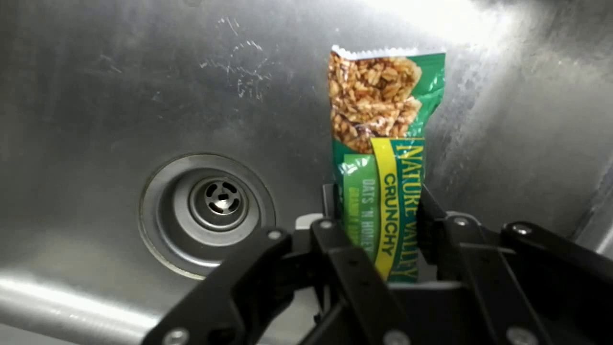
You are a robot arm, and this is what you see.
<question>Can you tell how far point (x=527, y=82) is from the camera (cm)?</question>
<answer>Looks like 25.9 cm.</answer>
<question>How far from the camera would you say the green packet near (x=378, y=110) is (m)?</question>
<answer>That's 0.141 m.</answer>
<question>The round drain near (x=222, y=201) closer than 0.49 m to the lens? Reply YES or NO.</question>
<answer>YES</answer>
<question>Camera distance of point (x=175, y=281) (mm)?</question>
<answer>316 mm from the camera.</answer>
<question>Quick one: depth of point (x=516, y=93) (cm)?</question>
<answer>Maybe 26.1 cm.</answer>
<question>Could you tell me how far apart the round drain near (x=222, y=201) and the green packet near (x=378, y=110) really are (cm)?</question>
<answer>Roughly 24.5 cm.</answer>
